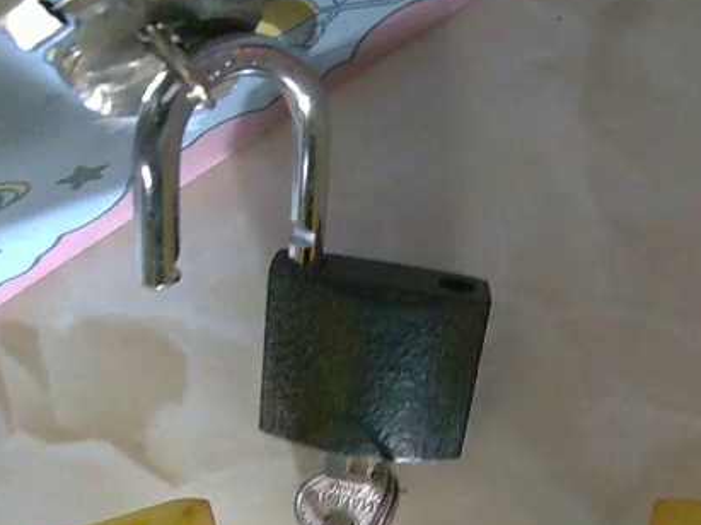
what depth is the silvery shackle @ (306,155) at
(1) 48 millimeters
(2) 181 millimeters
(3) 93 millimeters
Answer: 3
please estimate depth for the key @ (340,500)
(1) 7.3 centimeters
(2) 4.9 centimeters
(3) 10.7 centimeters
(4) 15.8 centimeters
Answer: 3
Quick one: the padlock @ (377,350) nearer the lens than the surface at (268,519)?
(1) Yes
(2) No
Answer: 1
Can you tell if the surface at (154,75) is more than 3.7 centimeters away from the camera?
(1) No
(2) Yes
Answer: 2
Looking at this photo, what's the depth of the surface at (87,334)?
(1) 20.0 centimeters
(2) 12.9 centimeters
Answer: 2
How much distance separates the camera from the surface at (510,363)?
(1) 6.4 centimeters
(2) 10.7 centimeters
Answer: 2
